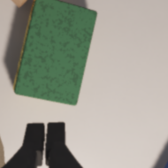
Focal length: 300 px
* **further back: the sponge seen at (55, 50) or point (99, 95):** point (99, 95)
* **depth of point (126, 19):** 29.5 centimetres
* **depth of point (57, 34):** 25.1 centimetres
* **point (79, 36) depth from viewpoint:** 25.7 centimetres
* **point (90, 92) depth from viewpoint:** 29.3 centimetres
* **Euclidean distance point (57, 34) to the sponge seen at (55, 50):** 1.5 centimetres
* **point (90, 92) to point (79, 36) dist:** 6.2 centimetres
